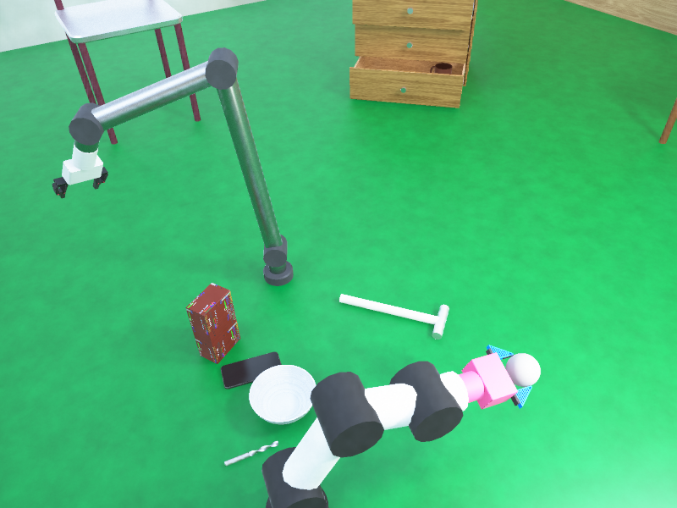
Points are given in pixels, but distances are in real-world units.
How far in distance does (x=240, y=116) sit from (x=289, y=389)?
2.248 ft

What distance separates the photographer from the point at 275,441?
1.246 metres

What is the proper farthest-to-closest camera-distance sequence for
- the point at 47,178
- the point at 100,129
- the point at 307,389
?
the point at 47,178 → the point at 307,389 → the point at 100,129

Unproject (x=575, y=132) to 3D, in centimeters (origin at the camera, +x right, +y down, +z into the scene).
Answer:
(101.8, -52.3, 231.7)

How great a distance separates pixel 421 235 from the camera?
1.814 metres

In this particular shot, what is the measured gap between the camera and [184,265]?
1729 mm

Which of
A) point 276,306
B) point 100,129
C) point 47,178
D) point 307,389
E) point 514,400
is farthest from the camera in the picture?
point 47,178

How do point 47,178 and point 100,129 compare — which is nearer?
point 100,129

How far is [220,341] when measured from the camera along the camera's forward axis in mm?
1405

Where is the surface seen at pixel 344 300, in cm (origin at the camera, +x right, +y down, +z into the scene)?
(1.6, 13.7, 156.9)

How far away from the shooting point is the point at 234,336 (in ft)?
4.797

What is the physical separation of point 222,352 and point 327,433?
1.983 ft

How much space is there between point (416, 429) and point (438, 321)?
0.575m

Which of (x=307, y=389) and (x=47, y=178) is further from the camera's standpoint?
(x=47, y=178)

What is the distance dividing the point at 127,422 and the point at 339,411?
665mm

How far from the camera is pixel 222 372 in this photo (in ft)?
4.591

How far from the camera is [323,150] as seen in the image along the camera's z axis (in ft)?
7.397

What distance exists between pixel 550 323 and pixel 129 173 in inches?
65.08

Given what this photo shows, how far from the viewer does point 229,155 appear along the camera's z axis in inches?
88.26

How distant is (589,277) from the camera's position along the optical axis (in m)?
1.644

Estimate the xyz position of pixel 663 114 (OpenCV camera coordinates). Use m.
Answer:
(1.462, -0.625, 2.418)

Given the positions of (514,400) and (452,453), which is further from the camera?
(452,453)

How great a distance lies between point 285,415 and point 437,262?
70.6cm
